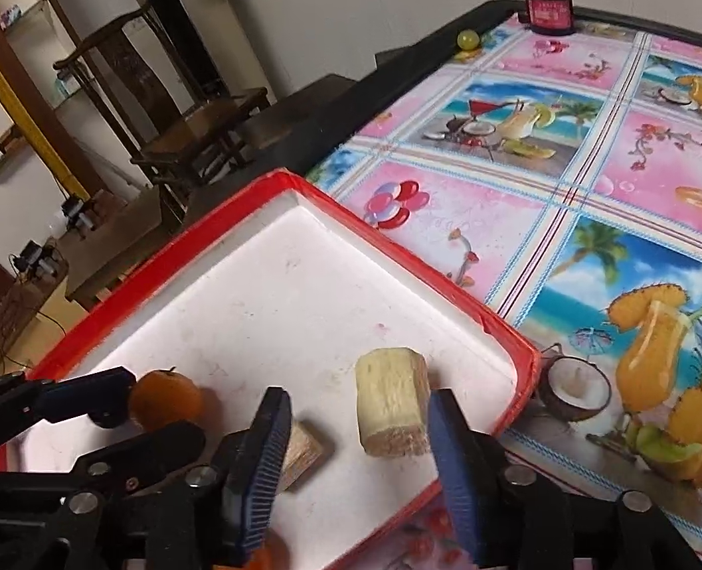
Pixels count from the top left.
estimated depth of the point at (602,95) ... 11 in
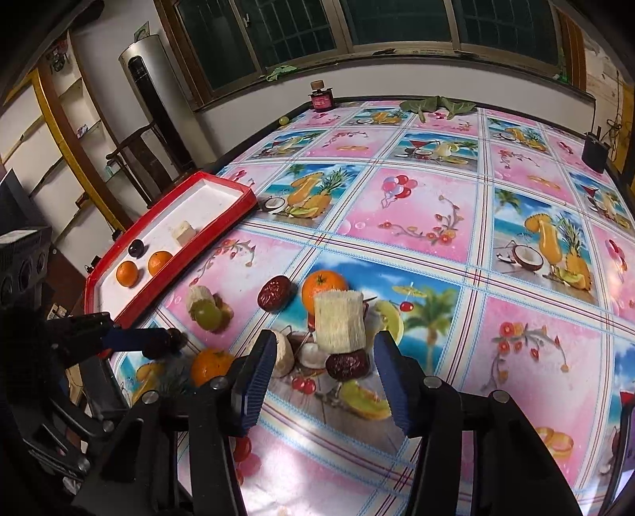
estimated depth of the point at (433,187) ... 10 in
